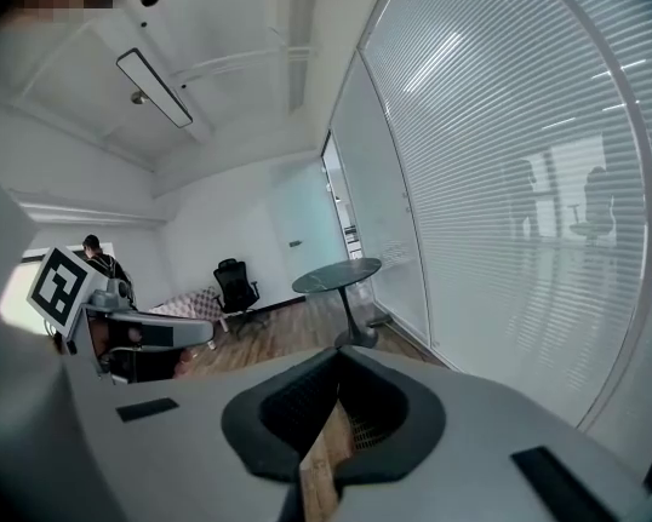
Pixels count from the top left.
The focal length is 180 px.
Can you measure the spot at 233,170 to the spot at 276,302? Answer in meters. The distance from the spot at 233,170 to the spot at 276,302 is 2.256 meters.
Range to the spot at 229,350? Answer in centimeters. From the viewpoint of this photo, the spot at 229,350 is 201.6 centimeters away.
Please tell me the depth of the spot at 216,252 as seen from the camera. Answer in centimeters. The spot at 216,252 is at a depth of 271.6 centimeters.
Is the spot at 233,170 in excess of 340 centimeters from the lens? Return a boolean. False
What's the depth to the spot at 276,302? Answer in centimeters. Along the camera's viewing axis, the spot at 276,302 is 293.8 centimeters out.
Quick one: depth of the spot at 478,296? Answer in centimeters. From the lens, the spot at 478,296 is about 73.2 centimeters away.
